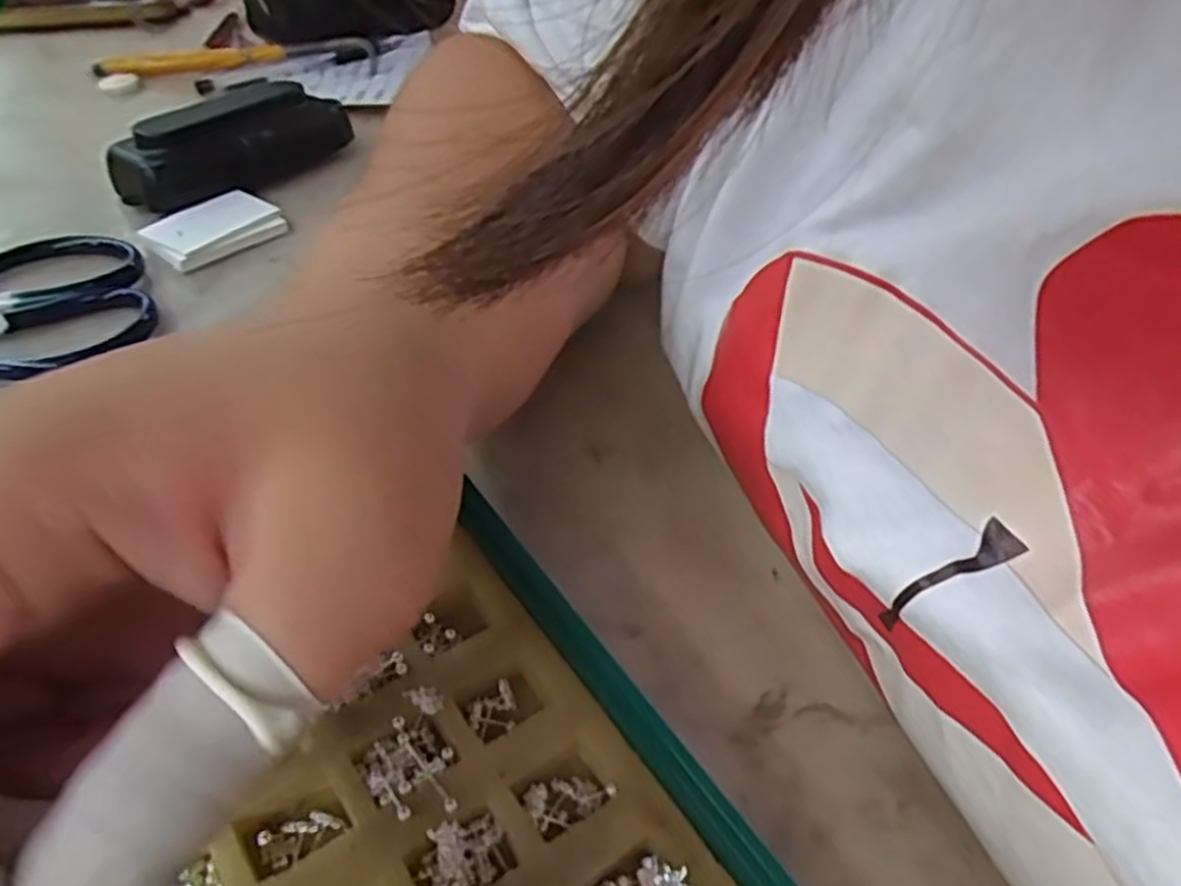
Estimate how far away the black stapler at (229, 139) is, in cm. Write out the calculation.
Edges: (112, 185), (340, 104)
Physical span ≈ 11.1 cm
Span in the image = √((340 − 112)² + (185 − 104)²) = 242 px
Focal length ≈ 810 px
Depth = focal length × physical span ÷ span in the image = 810 × 11.1 ÷ 242 = 37.2 cm
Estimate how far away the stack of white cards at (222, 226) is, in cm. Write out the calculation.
Edges: (155, 253), (275, 205)
Physical span ≈ 5.4 cm
Span in the image = √((275 − 155)² + (253 − 205)²) = 129 px
Depth = focal length × physical span ÷ span in the image = 810 × 5.4 ÷ 129 = 33.9 cm
